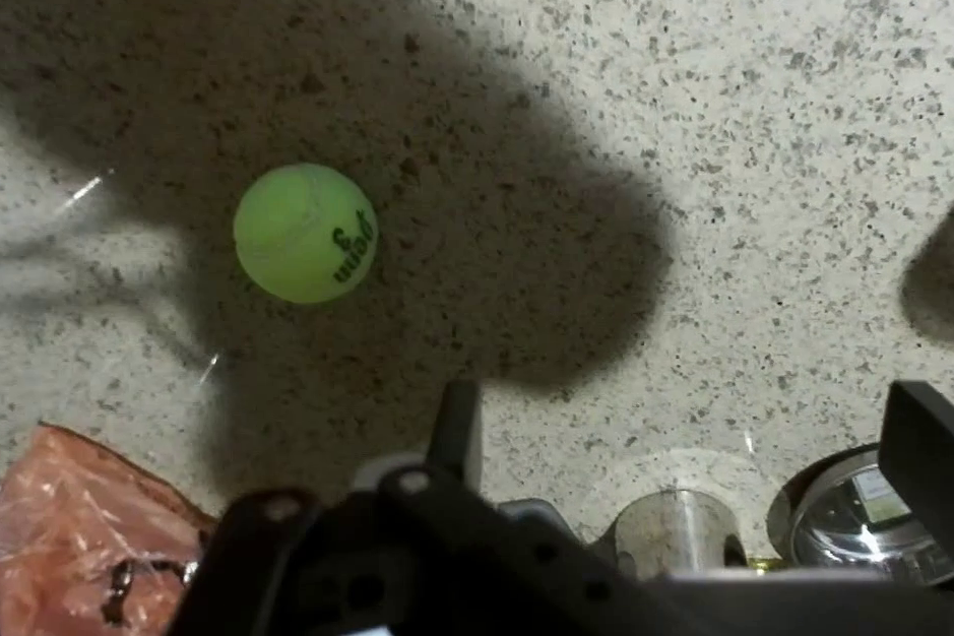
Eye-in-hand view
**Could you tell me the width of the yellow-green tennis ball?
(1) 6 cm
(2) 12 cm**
1

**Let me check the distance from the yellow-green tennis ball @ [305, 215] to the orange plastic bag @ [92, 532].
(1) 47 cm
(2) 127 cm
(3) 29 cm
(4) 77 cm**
3

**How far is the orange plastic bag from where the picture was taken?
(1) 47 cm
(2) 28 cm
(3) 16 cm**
1

